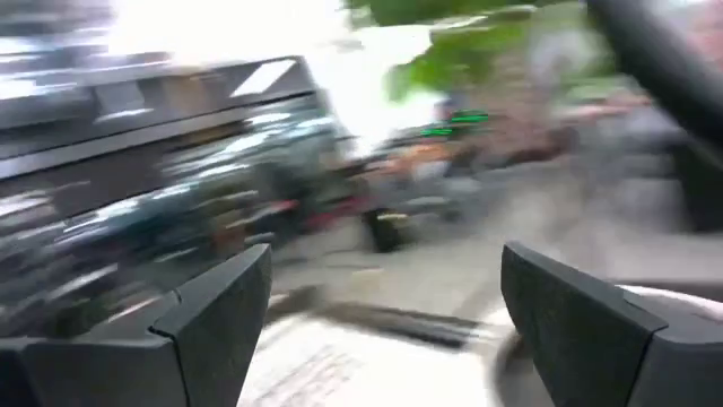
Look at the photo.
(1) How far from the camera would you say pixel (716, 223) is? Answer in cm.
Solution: 197.1 cm.
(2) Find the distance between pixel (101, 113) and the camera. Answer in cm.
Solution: 338.1 cm.
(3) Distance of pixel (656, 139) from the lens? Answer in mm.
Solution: 2562 mm.
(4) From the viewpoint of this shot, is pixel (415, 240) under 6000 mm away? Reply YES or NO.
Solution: YES.
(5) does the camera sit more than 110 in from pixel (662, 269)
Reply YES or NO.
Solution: NO.
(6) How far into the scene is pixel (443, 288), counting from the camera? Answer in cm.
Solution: 258.8 cm.
